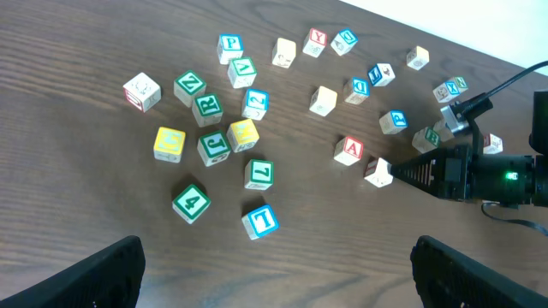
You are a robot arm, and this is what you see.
Someone sees this photo reflected in a mirror. Which half, left or right, should they look at to find the block seen at <141, 89>? Right.
Starting your eye at the blue-faced cube seen at <255, 99> in the image and moving it to the block seen at <141, 89>, does your gaze move right or left? Left.
